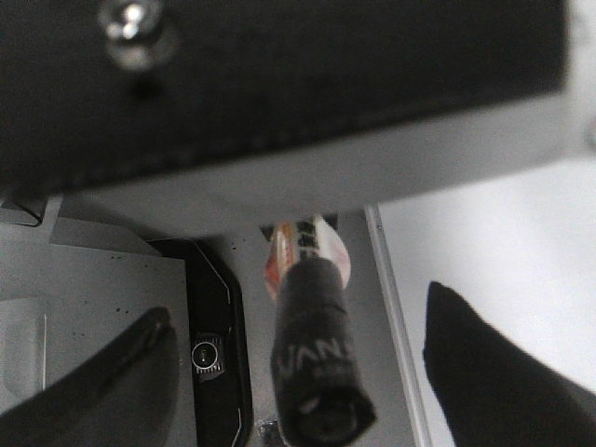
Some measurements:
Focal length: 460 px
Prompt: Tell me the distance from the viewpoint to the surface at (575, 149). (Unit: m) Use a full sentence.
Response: From where the picture was taken, the surface at (575, 149) is about 0.298 metres away.

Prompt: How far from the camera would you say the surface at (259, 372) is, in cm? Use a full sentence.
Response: Along the camera's viewing axis, the surface at (259, 372) is 105.9 centimetres out.

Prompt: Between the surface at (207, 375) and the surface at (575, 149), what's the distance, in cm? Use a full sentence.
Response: The direct distance between the surface at (207, 375) and the surface at (575, 149) works out to 77.4 centimetres.

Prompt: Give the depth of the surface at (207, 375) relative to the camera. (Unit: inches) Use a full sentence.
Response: In camera coordinates, the surface at (207, 375) has a depth of 35.0 inches.

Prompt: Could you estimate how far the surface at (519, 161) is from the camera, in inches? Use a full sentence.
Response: The range from the camera to the surface at (519, 161) is 2.8 inches.

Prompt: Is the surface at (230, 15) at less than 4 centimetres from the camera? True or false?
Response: false

